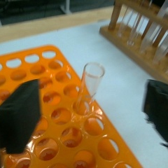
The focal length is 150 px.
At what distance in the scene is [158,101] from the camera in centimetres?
8.4

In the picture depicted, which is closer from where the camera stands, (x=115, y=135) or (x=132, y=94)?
(x=115, y=135)

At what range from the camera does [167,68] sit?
0.849 ft

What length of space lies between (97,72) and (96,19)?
1.172ft

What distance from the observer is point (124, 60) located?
0.285m

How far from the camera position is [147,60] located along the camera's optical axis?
0.883 ft

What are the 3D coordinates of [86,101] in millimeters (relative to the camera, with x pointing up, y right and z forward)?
(-15, 2, 131)

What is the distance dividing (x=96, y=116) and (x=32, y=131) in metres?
0.078

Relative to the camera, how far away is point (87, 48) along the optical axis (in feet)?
0.971

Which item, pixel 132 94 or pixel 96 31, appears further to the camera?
pixel 96 31

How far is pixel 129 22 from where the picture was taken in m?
0.390

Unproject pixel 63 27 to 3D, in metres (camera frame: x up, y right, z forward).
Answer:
(0.140, -0.052, 0.377)

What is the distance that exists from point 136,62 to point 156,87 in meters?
0.204

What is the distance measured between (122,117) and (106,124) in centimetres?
7.0

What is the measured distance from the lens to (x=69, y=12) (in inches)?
66.84

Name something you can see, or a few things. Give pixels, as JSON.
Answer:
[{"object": "empty clear tube", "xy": [89, 87]}]

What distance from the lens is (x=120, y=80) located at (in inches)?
9.85

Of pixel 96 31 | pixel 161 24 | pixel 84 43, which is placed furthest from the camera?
pixel 96 31
